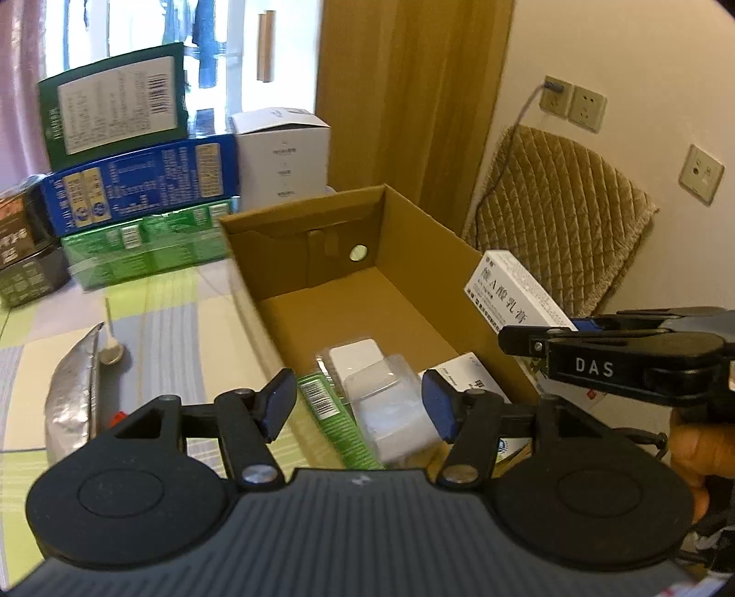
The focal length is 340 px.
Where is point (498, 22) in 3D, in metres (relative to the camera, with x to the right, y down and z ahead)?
(0.335, -0.666, 0.597)

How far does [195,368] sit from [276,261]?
0.512 ft

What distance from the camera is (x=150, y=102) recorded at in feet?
0.982

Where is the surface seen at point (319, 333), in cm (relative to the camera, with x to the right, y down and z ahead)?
(-4.9, 4.6, 39.8)

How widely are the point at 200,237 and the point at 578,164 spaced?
2.354ft

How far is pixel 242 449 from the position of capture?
6.8 cm

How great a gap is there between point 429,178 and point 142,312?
0.721 m

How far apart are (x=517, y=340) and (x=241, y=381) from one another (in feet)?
0.890

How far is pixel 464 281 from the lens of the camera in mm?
348

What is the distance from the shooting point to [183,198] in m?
0.398

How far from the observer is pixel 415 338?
0.407 metres

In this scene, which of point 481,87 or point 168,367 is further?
point 481,87

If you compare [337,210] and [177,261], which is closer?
[337,210]

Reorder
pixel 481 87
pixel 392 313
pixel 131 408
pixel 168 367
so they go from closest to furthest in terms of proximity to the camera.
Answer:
pixel 131 408
pixel 168 367
pixel 392 313
pixel 481 87

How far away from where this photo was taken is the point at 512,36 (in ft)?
2.054

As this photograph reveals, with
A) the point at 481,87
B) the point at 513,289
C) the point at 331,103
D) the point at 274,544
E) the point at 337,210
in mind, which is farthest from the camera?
the point at 481,87

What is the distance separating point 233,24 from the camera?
1.010 metres

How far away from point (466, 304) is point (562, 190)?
1.577 ft

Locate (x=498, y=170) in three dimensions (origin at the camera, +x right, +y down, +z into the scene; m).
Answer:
(0.332, -0.301, 0.754)

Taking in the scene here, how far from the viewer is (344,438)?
24.0cm

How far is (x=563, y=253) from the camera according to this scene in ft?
2.124

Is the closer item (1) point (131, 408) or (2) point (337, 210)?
(1) point (131, 408)

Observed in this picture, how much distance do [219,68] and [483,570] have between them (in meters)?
2.006
